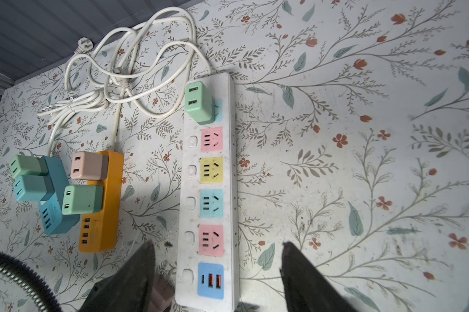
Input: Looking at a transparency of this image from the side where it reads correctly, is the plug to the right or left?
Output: left
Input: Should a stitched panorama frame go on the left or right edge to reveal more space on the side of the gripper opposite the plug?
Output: right
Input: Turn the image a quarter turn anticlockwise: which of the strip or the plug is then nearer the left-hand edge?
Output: the strip
